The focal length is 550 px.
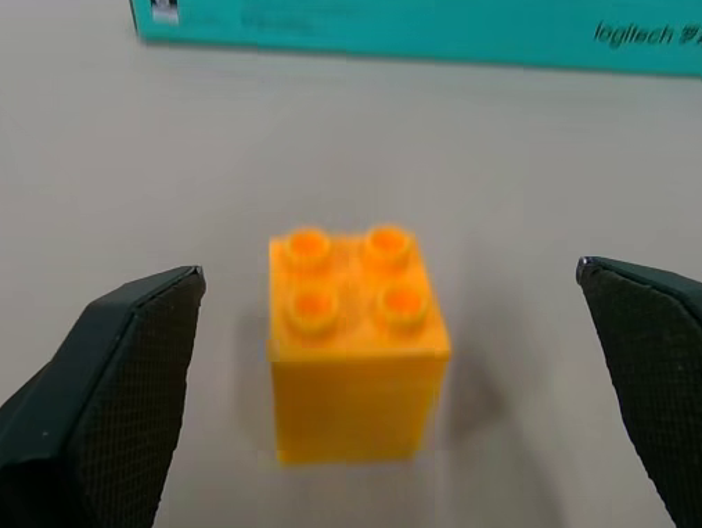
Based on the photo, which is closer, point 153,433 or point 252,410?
point 153,433

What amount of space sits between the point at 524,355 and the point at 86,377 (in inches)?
3.94

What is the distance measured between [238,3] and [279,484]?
0.711 feet

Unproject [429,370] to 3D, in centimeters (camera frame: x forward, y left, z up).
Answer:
(9.5, -1.4, -1.8)

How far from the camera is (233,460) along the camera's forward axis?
106 mm

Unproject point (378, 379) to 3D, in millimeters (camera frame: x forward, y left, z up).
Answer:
(95, -5, -20)

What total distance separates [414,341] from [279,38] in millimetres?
206

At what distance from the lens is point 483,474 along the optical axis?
111 mm

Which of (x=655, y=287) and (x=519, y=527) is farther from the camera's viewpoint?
(x=519, y=527)

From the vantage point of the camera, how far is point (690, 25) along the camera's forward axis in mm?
252

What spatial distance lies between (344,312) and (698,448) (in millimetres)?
55

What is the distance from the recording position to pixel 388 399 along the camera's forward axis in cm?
10.0

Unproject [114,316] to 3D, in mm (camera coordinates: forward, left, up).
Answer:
(72, 31, -7)

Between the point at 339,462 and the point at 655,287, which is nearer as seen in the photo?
the point at 655,287

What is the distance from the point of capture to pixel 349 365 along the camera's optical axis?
0.302ft

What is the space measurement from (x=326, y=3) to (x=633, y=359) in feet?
0.71

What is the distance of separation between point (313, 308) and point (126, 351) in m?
0.04

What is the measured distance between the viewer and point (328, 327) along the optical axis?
9.2 centimetres

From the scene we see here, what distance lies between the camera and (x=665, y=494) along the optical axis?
7.6 cm

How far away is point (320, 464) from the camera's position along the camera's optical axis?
11.0 cm

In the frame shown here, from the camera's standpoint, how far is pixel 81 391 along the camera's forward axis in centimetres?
6.1
